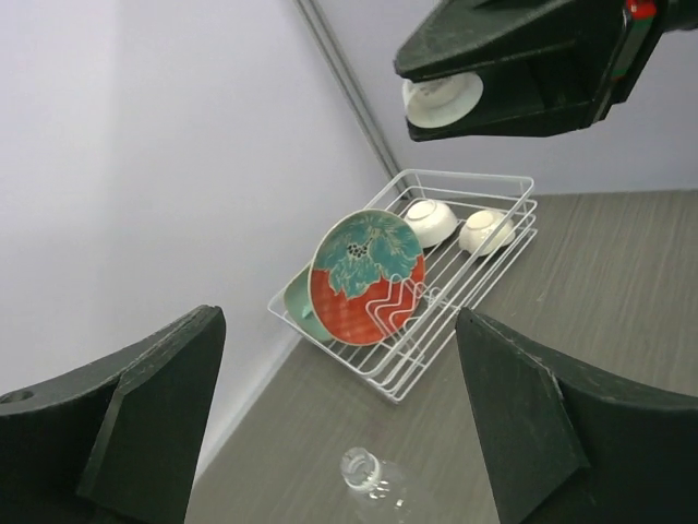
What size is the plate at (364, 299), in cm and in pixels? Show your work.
Physical size: about 21.5 cm
Opposite edges: (341, 341), (392, 213)
Size in the image = sqrt((392 - 341)^2 + (341 - 213)^2) = 138 px
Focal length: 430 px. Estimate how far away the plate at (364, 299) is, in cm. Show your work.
Depth = focal length * physical size / size in the image = 430 * 21.5 / 138 = 67.0 cm
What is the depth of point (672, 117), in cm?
62.0
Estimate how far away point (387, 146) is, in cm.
99.9
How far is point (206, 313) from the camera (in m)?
0.139
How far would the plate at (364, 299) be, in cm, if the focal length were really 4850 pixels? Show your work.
Depth = focal length * physical size / size in the image = 4850 * 21.5 / 138 = 755.6 cm
